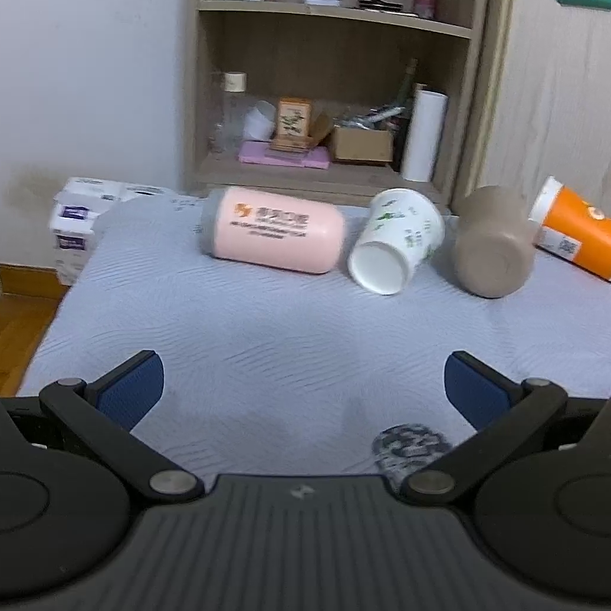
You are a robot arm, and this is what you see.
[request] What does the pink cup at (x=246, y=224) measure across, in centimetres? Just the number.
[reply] 6.0
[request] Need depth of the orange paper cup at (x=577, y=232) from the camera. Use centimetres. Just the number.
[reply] 42.1
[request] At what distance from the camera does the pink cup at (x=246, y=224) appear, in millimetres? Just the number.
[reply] 351
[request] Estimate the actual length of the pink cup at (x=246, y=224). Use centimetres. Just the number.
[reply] 11.7
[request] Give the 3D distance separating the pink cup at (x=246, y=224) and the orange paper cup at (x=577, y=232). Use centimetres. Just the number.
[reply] 35.9
